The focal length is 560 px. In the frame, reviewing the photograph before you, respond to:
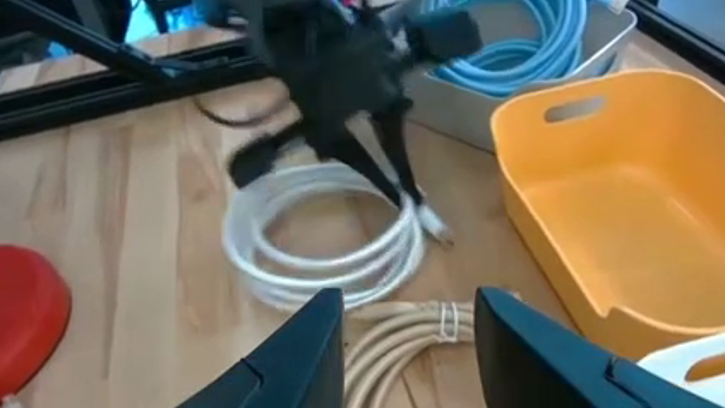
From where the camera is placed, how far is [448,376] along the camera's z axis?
31.1 cm

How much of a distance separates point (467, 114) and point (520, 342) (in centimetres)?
38.6

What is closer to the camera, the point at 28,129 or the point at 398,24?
the point at 398,24

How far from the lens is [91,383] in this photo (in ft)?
1.121

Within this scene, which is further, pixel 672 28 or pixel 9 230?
pixel 672 28

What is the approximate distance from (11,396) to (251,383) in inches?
13.75

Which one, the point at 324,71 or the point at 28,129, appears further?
the point at 28,129

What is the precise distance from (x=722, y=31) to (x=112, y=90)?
2.453 m

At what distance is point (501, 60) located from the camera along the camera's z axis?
1.691 ft

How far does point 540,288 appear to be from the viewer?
0.349 m

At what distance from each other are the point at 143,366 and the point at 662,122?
15.24 inches

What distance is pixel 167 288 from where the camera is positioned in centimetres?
39.5

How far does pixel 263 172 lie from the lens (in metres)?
0.348

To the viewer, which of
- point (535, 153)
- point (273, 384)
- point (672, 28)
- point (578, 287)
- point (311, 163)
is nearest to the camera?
point (273, 384)

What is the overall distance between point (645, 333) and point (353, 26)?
0.215m

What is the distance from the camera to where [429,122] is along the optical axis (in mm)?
496

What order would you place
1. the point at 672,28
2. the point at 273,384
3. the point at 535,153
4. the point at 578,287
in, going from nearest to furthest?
the point at 273,384 → the point at 578,287 → the point at 535,153 → the point at 672,28

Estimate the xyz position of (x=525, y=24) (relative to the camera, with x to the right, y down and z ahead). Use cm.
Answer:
(14.4, -15.8, 49.6)

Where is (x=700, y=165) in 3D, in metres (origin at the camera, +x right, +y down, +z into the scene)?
(0.229, -0.026, 0.374)

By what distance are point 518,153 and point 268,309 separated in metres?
0.202

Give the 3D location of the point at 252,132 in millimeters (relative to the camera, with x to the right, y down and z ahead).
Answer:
(-105, -68, 538)

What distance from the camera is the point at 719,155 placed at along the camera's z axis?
0.357m

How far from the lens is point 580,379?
7.0 centimetres
